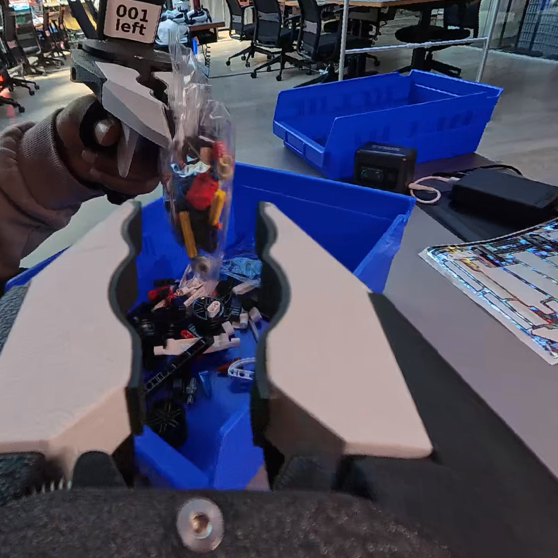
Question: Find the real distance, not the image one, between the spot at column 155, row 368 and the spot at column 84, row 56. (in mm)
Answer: Approximately 248 mm.

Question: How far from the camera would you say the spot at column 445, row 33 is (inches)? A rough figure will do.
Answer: Approximately 135 in.

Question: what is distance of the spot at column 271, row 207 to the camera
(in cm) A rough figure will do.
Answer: Approximately 13 cm.

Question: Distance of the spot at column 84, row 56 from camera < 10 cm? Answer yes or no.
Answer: No.

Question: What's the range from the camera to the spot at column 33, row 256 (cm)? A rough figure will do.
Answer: Approximately 49 cm.

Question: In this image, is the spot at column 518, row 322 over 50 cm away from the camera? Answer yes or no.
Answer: No.

